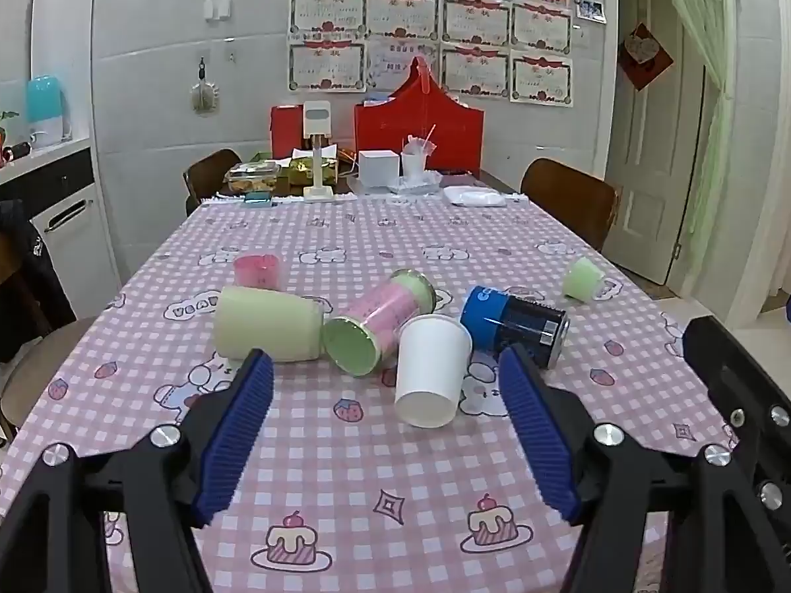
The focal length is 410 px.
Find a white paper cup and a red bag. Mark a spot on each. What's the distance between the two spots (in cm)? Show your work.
White paper cup: at (433, 342), depth ≈ 35.9 cm
Red bag: at (419, 104), depth ≈ 121.1 cm
Gap across the image ≈ 54.0 cm
Depth gap = 121.1 − 35.9 = 85.2 cm
Distance = √(gap across the image² + depth gap²) = √(54.0² + 85.2²) = 100.9 cm
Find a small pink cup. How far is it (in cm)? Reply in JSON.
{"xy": [254, 270], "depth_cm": 46.9}
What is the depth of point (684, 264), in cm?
195.3
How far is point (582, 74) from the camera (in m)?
1.418
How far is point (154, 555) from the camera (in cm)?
4.6
